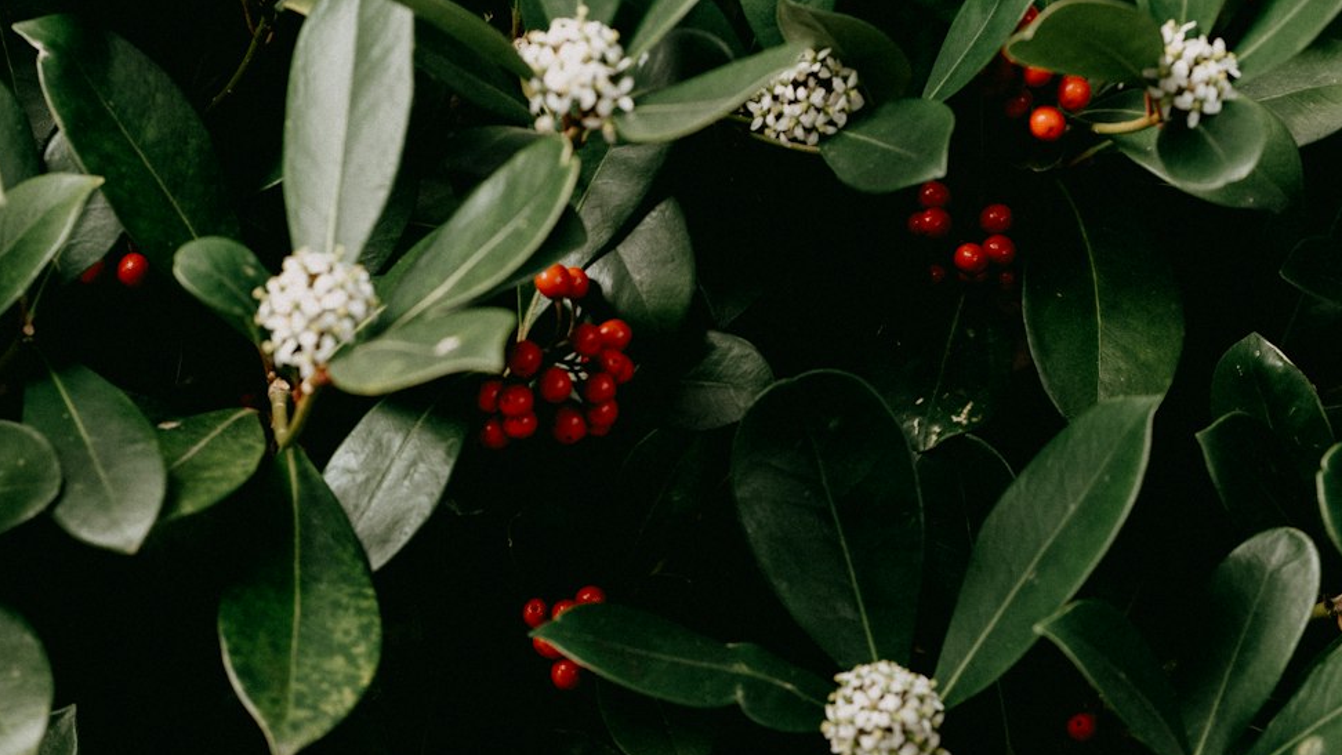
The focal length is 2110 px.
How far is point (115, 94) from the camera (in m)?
0.518
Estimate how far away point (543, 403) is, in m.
0.569
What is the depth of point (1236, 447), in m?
0.551
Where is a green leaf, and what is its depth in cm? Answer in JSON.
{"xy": [300, 612], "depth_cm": 47.5}
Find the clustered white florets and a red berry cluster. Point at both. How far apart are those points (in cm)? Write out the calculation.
Clustered white florets: pixel (882, 730), depth ≈ 52.1 cm
Red berry cluster: pixel (561, 373), depth ≈ 55.0 cm
Difference in the image plane ≈ 12.3 cm
Depth difference = 55.0 − 52.1 = 2.9 cm
Distance = √(difference in the image plane² + depth difference²) = √(12.3² + 2.9²) = 12.6 cm
